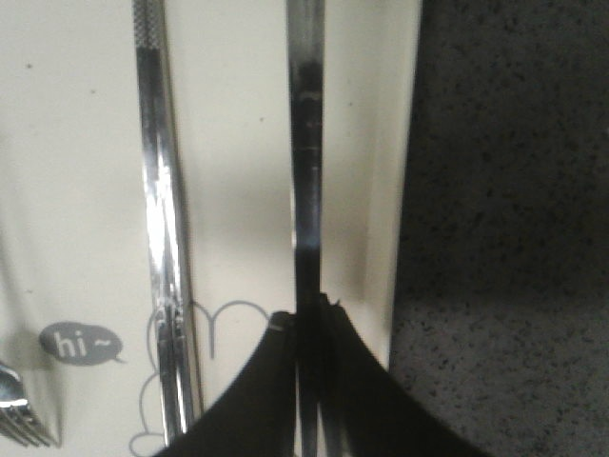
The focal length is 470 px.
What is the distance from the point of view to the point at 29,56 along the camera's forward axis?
15.3 centimetres

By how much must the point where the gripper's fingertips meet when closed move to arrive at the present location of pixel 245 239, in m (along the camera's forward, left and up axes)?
(0.045, 0.022, 0.024)

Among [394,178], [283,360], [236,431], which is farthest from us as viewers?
[394,178]

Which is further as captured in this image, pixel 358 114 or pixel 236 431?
pixel 358 114

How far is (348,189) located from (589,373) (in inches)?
4.09

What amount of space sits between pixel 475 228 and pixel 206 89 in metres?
0.10

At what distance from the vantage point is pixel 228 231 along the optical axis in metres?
0.16

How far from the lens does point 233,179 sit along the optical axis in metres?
0.16

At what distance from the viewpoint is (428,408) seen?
0.17m

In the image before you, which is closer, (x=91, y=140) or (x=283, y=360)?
(x=283, y=360)

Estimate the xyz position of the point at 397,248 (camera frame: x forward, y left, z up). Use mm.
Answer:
(158, -32, -10)

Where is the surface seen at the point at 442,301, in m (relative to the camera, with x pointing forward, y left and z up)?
(0.160, -0.048, -0.029)

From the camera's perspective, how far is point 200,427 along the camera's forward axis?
2.71 inches

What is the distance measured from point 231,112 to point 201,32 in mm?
25

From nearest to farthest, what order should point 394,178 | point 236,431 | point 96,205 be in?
1. point 236,431
2. point 394,178
3. point 96,205

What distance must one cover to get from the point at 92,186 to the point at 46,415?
3.76 inches

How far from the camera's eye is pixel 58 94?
15.5 centimetres

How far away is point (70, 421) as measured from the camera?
0.614ft

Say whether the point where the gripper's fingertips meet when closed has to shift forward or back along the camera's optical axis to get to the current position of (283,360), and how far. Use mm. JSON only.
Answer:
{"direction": "back", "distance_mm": 28}

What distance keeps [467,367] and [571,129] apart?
0.281 feet

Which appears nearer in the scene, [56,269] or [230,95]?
[230,95]

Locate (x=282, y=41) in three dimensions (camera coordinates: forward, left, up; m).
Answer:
(0.144, 0.006, 0.054)

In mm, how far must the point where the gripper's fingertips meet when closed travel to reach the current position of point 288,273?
48

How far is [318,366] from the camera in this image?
105 millimetres

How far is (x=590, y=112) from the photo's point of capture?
141 millimetres

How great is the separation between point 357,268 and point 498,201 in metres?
0.05

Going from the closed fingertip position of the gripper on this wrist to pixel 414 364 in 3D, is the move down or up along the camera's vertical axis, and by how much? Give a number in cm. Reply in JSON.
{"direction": "down", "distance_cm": 2.0}
